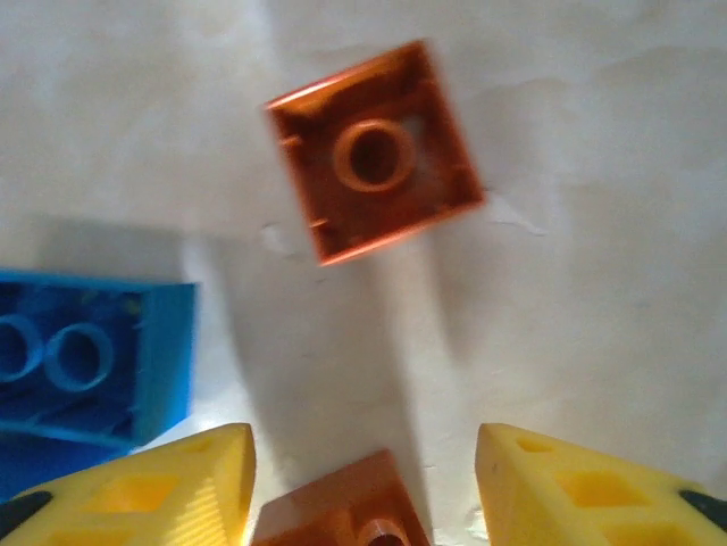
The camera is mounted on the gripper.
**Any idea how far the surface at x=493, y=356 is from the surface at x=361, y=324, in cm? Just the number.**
3.1

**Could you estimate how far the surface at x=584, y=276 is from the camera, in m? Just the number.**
0.098

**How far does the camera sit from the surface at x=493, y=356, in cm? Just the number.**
10.1

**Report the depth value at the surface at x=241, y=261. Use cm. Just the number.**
10.7

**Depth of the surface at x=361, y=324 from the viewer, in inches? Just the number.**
4.1

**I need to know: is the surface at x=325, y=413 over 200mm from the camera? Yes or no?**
no

